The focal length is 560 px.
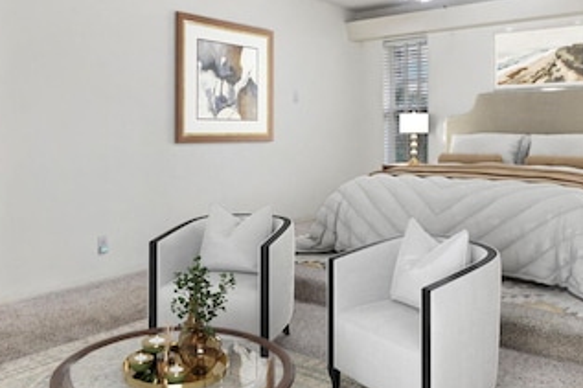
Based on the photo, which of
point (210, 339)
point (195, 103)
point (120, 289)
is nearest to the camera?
point (210, 339)

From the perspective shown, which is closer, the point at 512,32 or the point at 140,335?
the point at 140,335

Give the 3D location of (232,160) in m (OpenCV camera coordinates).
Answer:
(-0.53, -0.34, 5.60)

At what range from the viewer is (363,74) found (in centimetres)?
700

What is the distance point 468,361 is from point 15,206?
3.28 meters

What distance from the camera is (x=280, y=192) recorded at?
612 centimetres

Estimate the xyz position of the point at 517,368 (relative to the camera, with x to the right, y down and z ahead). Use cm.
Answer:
(113, 86, 277)

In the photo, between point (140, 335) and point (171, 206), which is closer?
point (140, 335)

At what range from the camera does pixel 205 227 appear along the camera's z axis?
3500 millimetres

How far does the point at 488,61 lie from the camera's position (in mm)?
5855

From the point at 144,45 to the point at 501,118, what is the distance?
3549mm

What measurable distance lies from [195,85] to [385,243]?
119 inches

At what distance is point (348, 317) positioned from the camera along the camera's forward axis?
8.32ft

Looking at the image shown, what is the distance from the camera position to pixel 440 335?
2090mm

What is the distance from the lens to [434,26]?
6067 millimetres

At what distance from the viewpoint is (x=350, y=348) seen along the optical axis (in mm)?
2499

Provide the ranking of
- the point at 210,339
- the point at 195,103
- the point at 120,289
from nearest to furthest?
the point at 210,339 < the point at 120,289 < the point at 195,103

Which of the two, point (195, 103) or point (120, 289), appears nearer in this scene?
point (120, 289)

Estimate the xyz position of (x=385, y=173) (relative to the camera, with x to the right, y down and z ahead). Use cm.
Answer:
(78, -17, 456)

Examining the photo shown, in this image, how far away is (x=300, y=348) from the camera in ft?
10.6

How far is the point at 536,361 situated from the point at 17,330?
2.93 metres

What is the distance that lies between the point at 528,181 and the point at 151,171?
304cm

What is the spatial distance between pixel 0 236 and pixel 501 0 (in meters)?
4.87
